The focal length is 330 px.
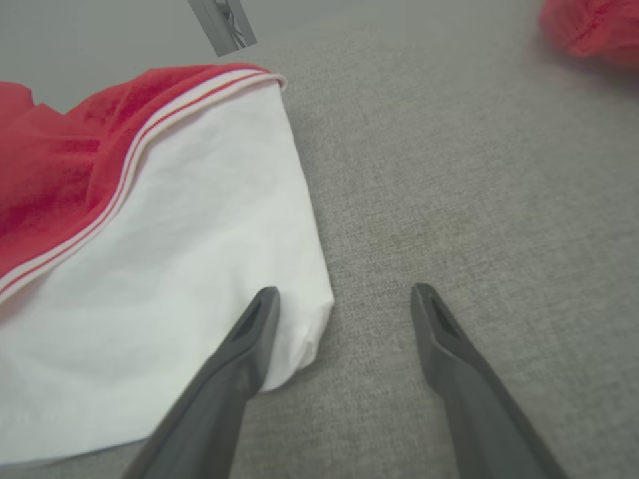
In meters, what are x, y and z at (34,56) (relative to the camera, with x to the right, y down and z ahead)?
(-0.450, -0.289, 0.524)

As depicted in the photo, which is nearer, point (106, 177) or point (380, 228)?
point (380, 228)

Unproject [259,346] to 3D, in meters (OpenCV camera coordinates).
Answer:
(-0.014, 0.026, 0.080)

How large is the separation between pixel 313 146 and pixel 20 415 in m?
0.132

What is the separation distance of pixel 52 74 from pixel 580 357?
0.749m

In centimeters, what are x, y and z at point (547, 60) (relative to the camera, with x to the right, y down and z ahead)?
(9.1, -7.2, 12.4)

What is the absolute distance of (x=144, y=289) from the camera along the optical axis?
11.0 cm

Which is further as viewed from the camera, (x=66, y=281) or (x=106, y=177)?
(x=106, y=177)

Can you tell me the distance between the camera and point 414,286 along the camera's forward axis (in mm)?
84

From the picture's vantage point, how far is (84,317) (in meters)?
0.107

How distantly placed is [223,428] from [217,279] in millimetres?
48

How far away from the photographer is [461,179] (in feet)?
0.336

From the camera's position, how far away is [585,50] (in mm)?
118

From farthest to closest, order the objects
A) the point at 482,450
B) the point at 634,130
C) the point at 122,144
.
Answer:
1. the point at 122,144
2. the point at 634,130
3. the point at 482,450

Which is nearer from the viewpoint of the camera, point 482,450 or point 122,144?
point 482,450

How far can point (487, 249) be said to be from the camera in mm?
85

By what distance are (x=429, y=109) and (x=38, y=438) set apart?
16.9 centimetres

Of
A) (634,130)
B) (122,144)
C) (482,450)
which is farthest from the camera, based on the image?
(122,144)

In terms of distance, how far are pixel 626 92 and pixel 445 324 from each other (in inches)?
4.09

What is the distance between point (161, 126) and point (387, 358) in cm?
10.8

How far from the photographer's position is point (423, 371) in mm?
75

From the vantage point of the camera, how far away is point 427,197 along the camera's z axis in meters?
0.103

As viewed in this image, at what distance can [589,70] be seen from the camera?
0.367 ft
